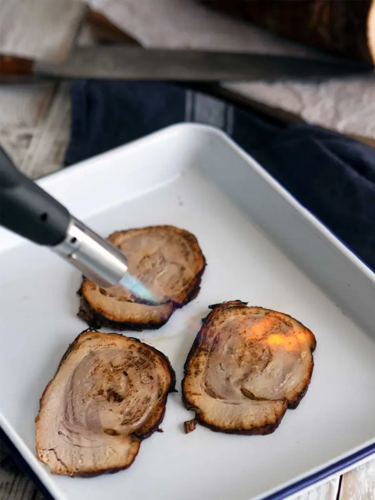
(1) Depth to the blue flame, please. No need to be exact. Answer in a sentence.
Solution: The camera is separated from the blue flame by 51 cm.
